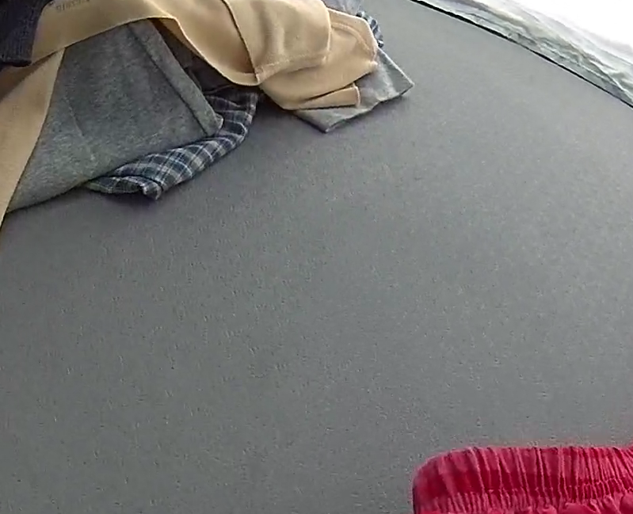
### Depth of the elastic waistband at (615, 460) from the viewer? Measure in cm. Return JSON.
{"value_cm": 19.1}

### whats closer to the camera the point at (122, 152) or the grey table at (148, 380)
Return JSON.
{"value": "grey table at (148, 380)"}

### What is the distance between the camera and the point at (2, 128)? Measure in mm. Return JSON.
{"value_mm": 273}

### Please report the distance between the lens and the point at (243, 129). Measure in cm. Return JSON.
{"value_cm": 34.0}

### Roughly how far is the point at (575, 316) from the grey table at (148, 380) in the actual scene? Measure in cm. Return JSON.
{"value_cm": 21.1}

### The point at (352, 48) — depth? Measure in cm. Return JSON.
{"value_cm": 37.9}

